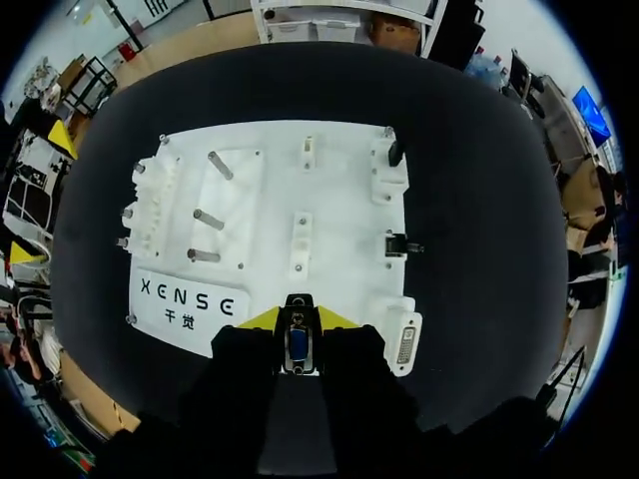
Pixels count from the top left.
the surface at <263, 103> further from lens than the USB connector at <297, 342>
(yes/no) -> Yes
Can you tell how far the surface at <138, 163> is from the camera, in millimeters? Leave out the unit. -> 164
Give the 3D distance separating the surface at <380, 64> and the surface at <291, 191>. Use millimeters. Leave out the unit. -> 263
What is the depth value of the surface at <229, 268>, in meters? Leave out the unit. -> 0.177
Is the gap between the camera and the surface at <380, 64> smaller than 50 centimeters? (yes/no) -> Yes
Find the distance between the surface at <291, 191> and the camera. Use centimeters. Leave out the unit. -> 19.3
